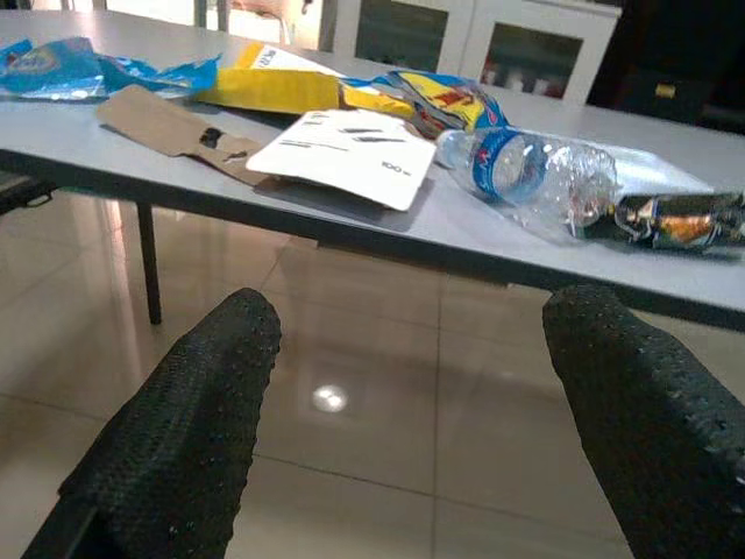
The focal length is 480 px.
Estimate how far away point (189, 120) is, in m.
0.35
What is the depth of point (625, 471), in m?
0.07
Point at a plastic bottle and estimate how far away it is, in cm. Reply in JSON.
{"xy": [554, 181], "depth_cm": 31.2}
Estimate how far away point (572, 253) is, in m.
0.30
